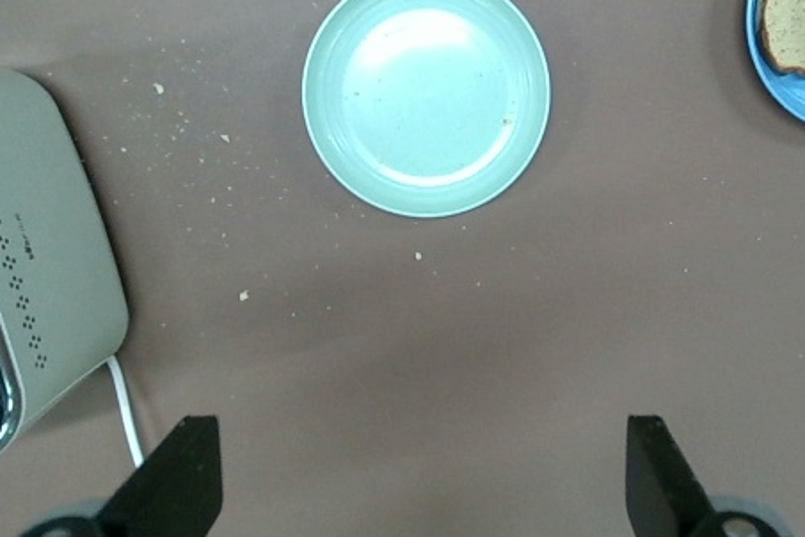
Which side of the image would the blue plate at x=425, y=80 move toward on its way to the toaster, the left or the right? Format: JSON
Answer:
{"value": "left"}
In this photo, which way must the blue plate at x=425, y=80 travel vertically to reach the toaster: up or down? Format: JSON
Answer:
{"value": "down"}
